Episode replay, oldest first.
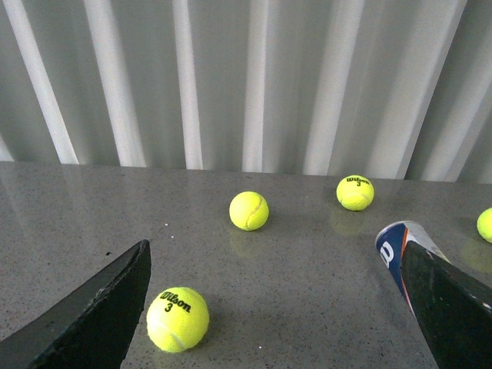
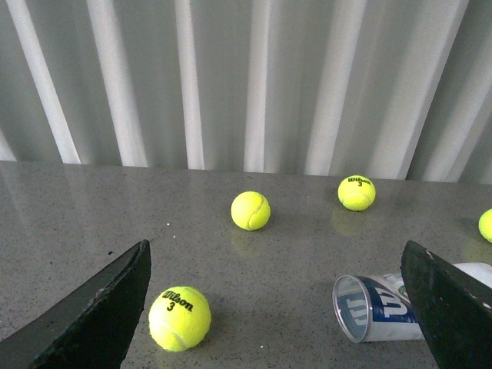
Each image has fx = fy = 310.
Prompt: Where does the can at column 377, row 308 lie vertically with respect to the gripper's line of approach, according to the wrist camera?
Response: down: 7.8 inches

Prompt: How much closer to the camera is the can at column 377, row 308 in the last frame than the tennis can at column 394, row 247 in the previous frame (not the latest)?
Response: 2.9 inches

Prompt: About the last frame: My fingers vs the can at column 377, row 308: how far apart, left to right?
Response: right: 5.1 inches

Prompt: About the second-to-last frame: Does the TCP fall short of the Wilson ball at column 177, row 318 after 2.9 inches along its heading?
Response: yep

